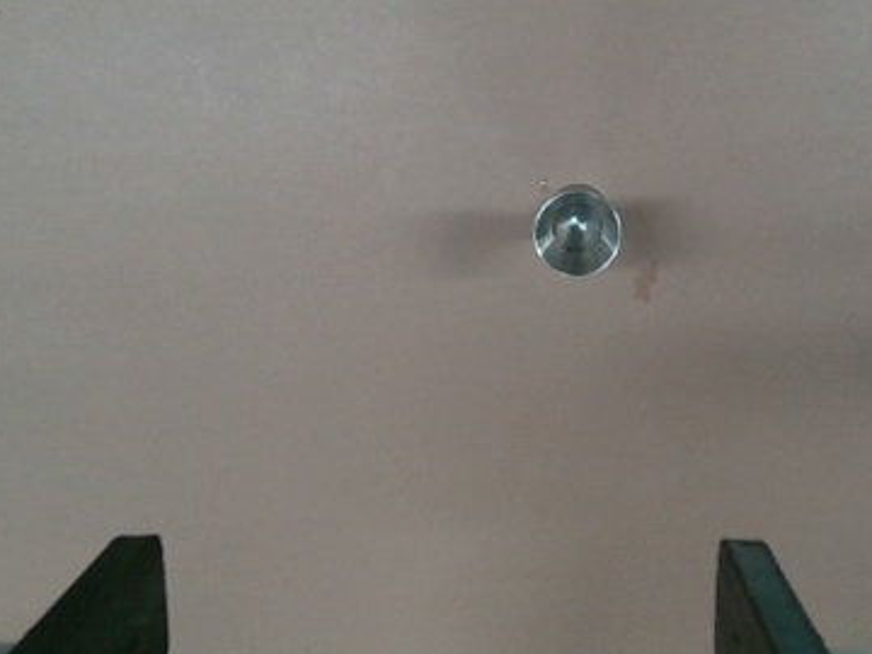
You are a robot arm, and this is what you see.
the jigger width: 2.0 inches
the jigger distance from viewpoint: 20.3 inches
